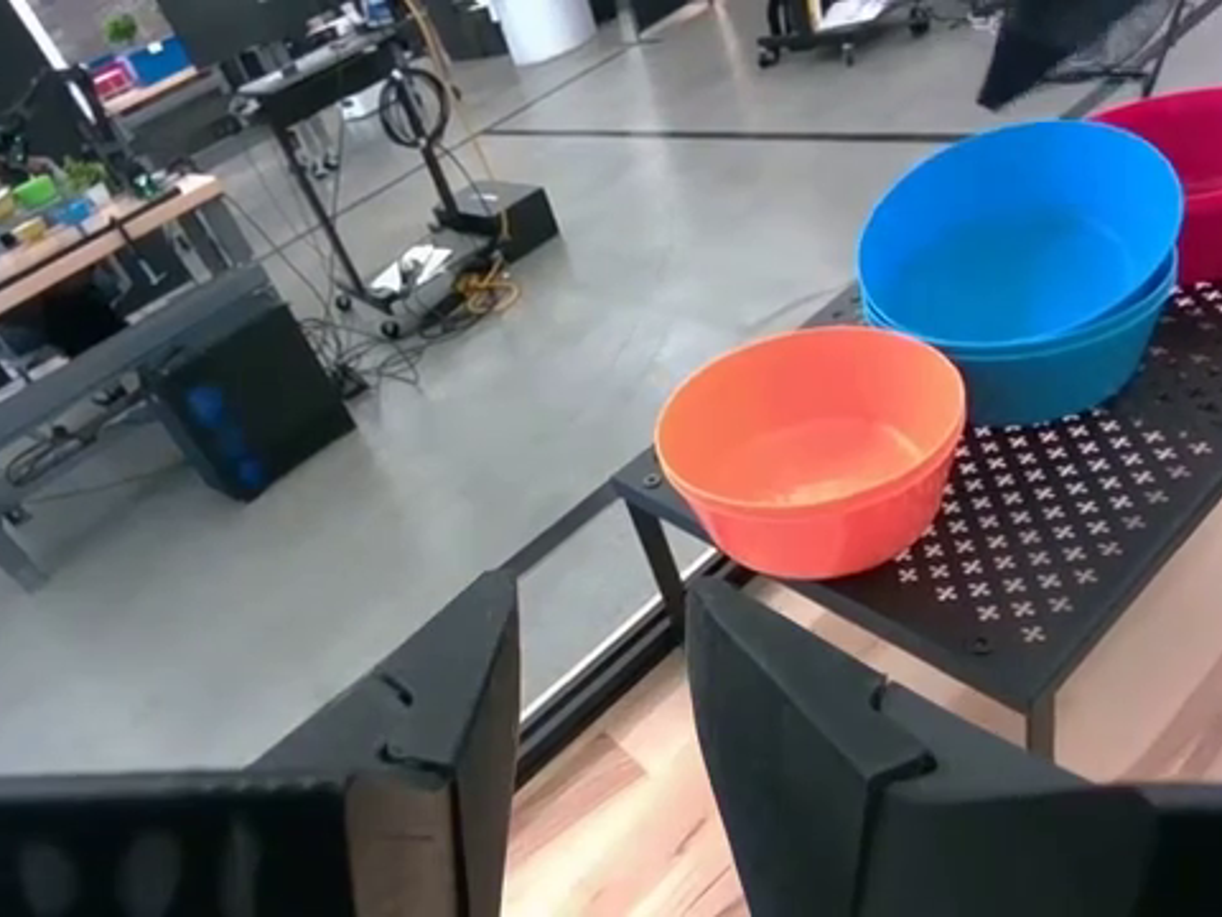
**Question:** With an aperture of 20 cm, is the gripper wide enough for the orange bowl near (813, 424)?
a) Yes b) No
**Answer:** a) Yes

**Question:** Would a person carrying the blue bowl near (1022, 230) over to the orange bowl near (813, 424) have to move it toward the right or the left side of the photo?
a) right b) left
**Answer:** b) left

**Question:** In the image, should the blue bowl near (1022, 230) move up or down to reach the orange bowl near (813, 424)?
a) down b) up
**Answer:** a) down

